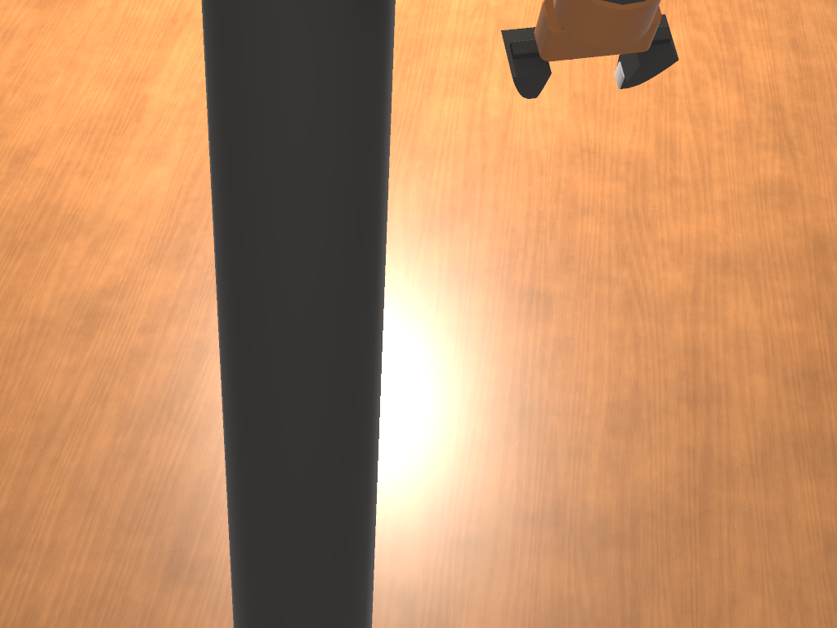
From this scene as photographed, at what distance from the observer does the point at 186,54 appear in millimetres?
1578

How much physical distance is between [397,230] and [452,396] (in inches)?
9.21

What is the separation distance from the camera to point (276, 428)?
496 millimetres

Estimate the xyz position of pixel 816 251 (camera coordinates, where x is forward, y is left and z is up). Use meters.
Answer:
(1.317, -0.390, 0.061)

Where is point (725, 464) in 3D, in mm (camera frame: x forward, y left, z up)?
(1118, -255, -125)

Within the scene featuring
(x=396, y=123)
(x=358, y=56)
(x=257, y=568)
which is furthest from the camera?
(x=396, y=123)

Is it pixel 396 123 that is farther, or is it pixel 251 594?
pixel 396 123

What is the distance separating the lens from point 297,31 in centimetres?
40.4

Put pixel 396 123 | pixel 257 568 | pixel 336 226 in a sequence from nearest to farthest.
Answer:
1. pixel 336 226
2. pixel 257 568
3. pixel 396 123

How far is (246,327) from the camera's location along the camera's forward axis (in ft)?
1.558

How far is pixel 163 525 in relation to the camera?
1.072 m

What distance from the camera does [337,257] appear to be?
0.456m

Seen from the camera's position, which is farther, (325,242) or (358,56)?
(325,242)

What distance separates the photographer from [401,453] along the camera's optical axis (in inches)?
44.36

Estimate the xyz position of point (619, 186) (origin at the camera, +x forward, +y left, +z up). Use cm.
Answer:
(139.3, -20.9, 13.2)

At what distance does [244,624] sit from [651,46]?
508mm

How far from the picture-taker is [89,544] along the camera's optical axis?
105.8cm

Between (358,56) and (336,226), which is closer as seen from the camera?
(358,56)

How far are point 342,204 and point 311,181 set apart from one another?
0.015 meters

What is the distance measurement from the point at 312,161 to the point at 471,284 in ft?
2.809

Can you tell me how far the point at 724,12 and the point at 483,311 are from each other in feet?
2.038

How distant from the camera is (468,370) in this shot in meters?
1.198

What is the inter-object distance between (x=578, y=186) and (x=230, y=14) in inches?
39.84
